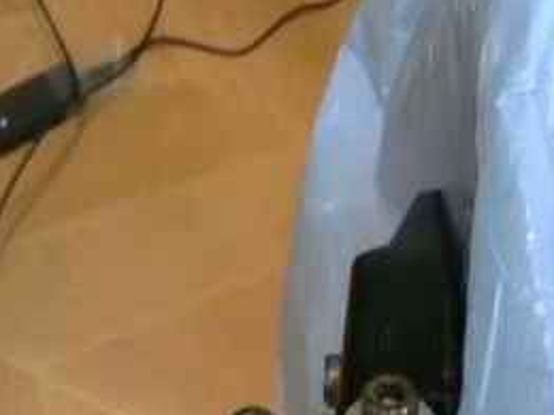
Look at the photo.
Please report the distance between the lens and point (3, 396). 0.838 meters
Tell me how far it is between point (312, 81) and point (69, 316). 0.439 meters
How far does the camera sit from point (205, 313)? 0.914 meters
Can you tell how far point (13, 32) is from the camera? 1.051 meters
Estimate how far point (3, 396) lies from point (205, 313) in the physical scene. 0.235 meters
